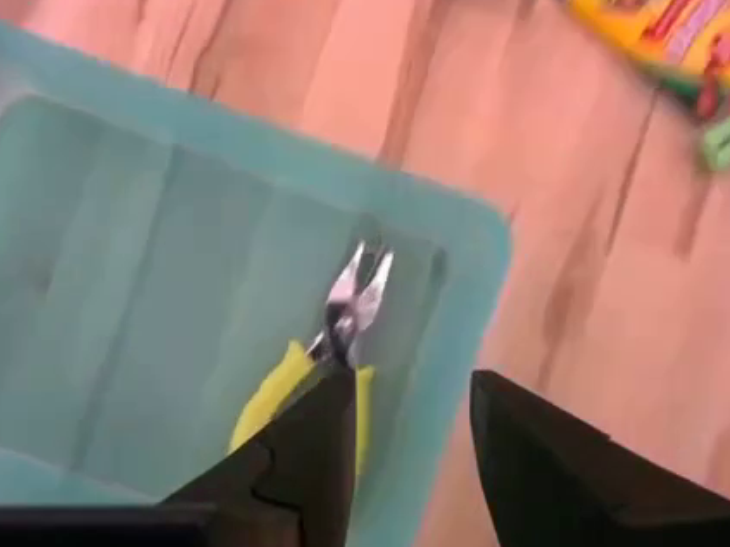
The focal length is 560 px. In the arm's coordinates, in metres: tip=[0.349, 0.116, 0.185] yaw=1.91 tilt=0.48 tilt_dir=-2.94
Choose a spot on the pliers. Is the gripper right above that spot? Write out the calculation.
Pliers: pixel (356, 290)
Going straight down, the gripper lands at: (360, 375)
Offset right in the image ~ -0.003 m
Offset up in the image ~ 0.040 m
Image right, in the arm's axes = (cos(yaw), sin(yaw)) = (cos(1.91), sin(1.91)) = (-0.333, 0.943)
Image up, in the arm's axes = (-sin(yaw), cos(yaw)) = (-0.943, -0.333)
Move = offset right * image right + offset up * image up = -0.003 * (-0.333, 0.943) + 0.040 * (-0.943, -0.333) = (-0.037, -0.016) m
Target = tip + move = (0.349, 0.116) + (-0.037, -0.016) = (0.312, 0.100) m
Distance to move = sqrt((-0.037)**2 + (-0.016)**2) = 0.040 m
Lined up (within 0.02 m)? 0.040 >= 0.02, so no
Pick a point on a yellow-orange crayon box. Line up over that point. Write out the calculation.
Yellow-orange crayon box: pixel (694, 28)
Going straight down, the gripper lands at: (360, 375)
Offset right in the image ~ 0.175 m
Offset up in the image ~ 0.180 m
Image right, in the arm's axes = (cos(yaw), sin(yaw)) = (cos(1.91), sin(1.91)) = (-0.333, 0.943)
Image up, in the arm's axes = (-sin(yaw), cos(yaw)) = (-0.943, -0.333)
Move = offset right * image right + offset up * image up = 0.175 * (-0.333, 0.943) + 0.180 * (-0.943, -0.333) = (-0.228, 0.105) m
Target = tip + move = (0.349, 0.116) + (-0.228, 0.105) = (0.121, 0.221) m
Distance to move = sqrt((-0.228)**2 + 0.105**2) = 0.251 m
Already lined up (within 0.02 m)? 0.251 >= 0.02, so no
